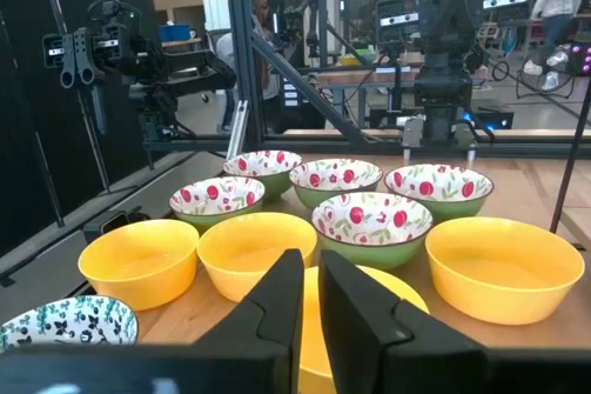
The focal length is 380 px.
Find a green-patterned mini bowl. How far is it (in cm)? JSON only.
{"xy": [452, 188], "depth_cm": 48.5}
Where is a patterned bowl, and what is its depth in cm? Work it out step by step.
Pixel: (374, 225)
Endpoints: (312, 215), (422, 240)
Apparent size = √((422 − 312)² + (240 − 215)²) = 113 px
True size ≈ 11.7 cm
Distance from the camera = focal length × true size / apparent size = 380 × 11.7 / 113 = 39.3 cm
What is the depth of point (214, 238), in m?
0.41
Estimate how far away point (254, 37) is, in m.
0.73
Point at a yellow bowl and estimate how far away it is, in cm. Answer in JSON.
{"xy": [506, 268], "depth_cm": 36.7}
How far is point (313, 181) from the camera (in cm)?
55.0
